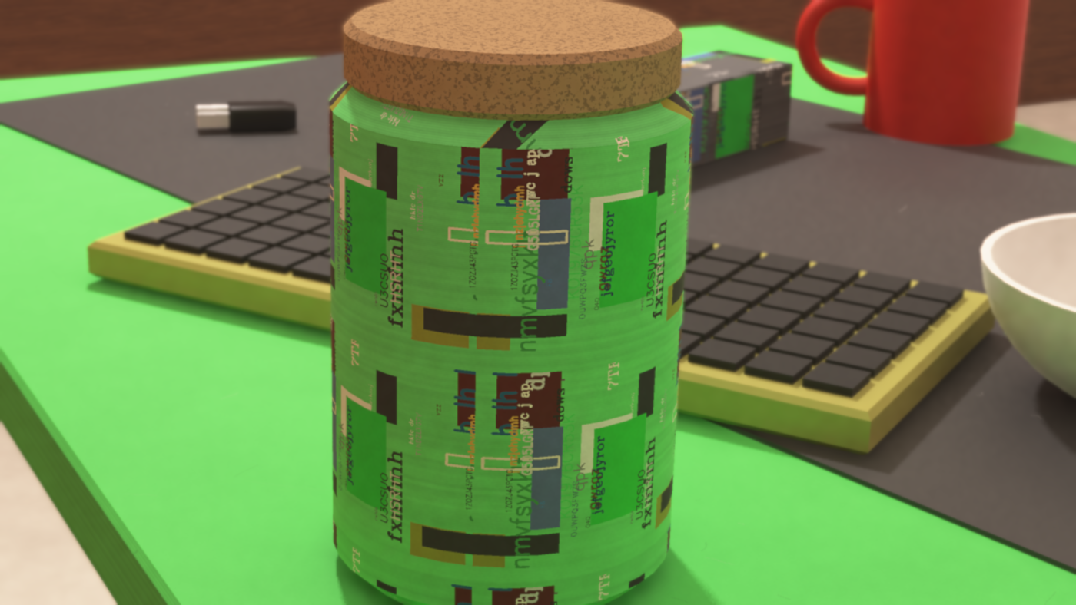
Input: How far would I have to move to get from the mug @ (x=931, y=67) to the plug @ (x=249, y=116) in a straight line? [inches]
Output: 13.0
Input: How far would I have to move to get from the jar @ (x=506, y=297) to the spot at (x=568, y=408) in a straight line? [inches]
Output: 1.2
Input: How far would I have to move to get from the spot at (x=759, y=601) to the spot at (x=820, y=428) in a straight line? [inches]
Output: 3.9
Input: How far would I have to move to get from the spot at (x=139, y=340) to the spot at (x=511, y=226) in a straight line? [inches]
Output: 10.0
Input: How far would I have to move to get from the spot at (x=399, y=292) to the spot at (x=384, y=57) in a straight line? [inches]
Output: 2.1
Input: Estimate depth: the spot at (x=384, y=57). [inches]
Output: 16.4
